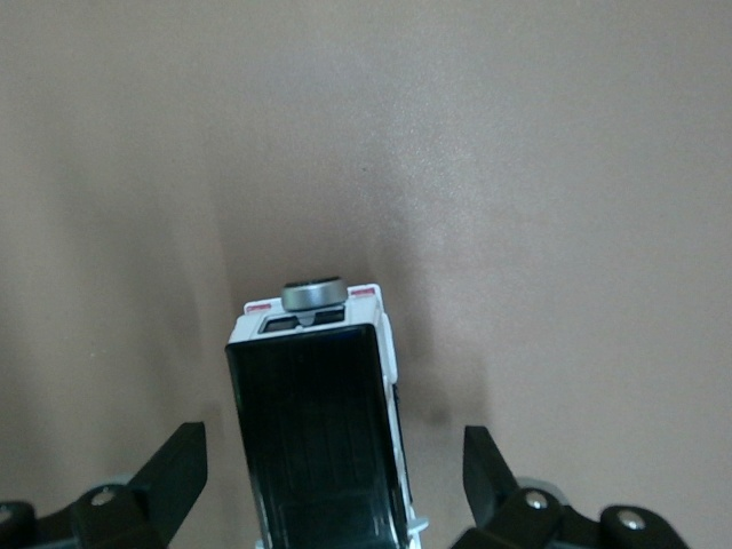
Input: What's the left-right, up-down, front-back correction to get the jaws on the jeep at (315, 423)? In centimeters, please.
Output: Left 0.5 cm, then up 2.3 cm, then back 3.7 cm
